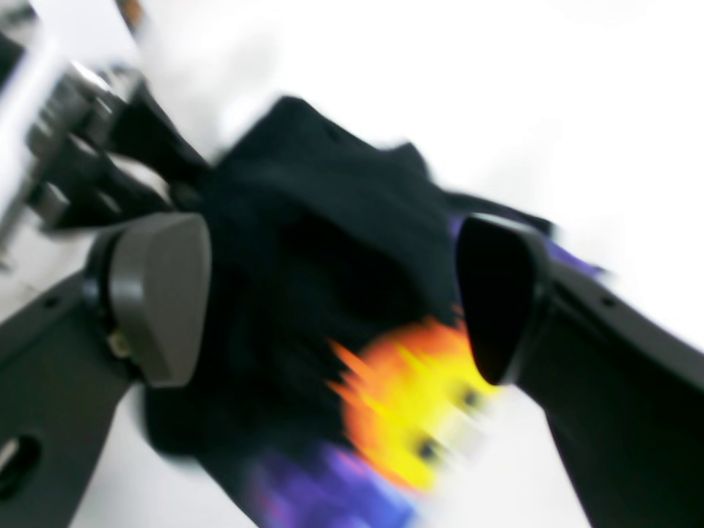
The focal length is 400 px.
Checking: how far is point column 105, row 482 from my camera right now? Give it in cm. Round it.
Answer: 22 cm
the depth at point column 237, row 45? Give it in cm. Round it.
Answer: 30 cm
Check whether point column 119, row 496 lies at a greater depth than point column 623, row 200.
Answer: no
